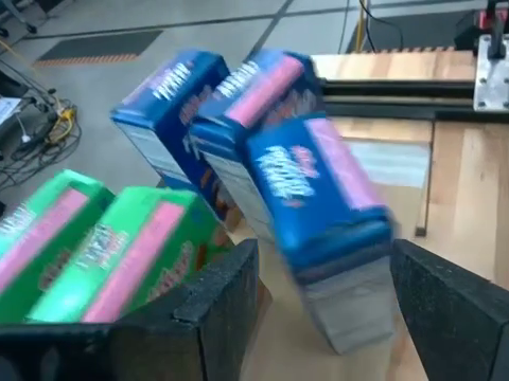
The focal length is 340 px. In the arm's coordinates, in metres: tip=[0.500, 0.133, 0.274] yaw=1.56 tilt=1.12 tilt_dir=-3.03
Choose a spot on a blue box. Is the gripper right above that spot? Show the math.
Blue box: at (317, 216)
Going straight down, the gripper lands at: (365, 370)
Offset right in the picture: about -0.003 m
Offset up in the picture: about 0.016 m
Picture right, in the arm's axes = (cos(yaw), sin(yaw)) = (cos(1.56), sin(1.56)) = (0.011, 1.000)
Picture up, in the arm's axes = (-sin(yaw), cos(yaw)) = (-1.000, 0.011)
Move = offset right * picture right + offset up * picture up = -0.003 * (0.011, 1.000) + 0.016 * (-1.000, 0.011) = (-0.016, -0.003) m
New position = tip + move = (0.500, 0.133) + (-0.016, -0.003) = (0.484, 0.130) m
Distance to move = sqrt((-0.016)^2 + (-0.003)^2) = 0.016 m
Lined up (within 0.02 m)? 0.016 < 0.02, so yes
